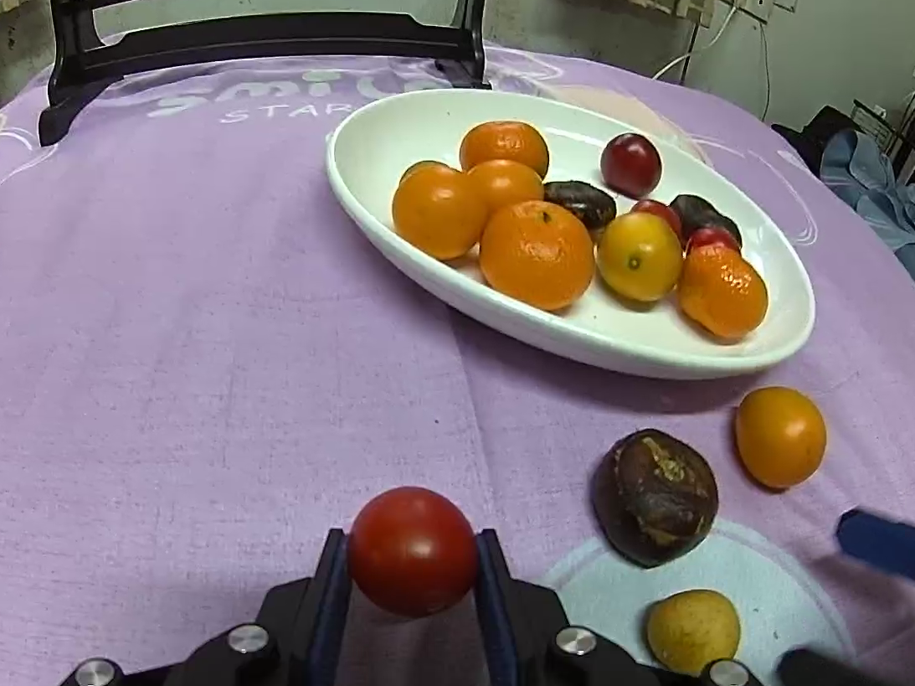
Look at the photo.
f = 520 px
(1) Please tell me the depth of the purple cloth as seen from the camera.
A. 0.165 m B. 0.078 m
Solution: A. 0.165 m
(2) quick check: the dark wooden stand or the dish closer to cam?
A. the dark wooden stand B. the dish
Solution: B. the dish
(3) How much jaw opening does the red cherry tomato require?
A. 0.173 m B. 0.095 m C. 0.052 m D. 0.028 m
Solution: D. 0.028 m
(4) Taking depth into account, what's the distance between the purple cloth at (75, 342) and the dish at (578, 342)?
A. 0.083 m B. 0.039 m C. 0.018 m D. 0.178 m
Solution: D. 0.178 m
